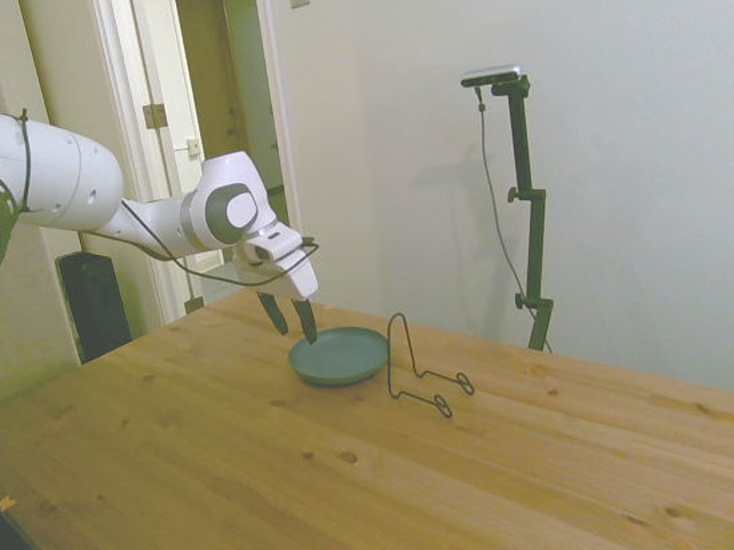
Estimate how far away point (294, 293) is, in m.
0.85
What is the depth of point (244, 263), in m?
0.94
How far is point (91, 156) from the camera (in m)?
0.57
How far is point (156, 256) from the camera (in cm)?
82.0
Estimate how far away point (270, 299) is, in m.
0.96
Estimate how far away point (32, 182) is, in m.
0.51
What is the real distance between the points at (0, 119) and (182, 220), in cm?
29.3
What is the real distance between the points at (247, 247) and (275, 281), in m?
0.08
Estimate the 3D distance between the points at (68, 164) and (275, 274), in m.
0.40
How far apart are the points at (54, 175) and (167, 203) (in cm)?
27.3
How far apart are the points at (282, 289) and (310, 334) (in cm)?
9.8
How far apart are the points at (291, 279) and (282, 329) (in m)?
0.18
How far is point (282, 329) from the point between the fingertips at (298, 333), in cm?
4.1
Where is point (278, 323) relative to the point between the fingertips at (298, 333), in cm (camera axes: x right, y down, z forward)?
-3.8, -1.3, 2.1
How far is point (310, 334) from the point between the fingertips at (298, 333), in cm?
5.1
